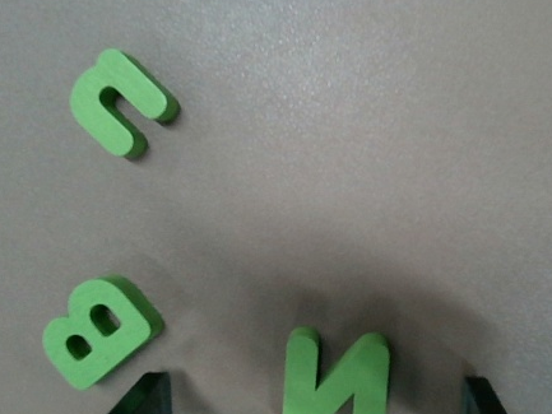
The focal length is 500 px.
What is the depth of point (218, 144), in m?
0.144
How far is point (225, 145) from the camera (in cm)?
14.4
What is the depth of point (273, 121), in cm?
14.3
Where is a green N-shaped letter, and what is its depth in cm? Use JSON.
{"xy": [360, 376], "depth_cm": 14.1}
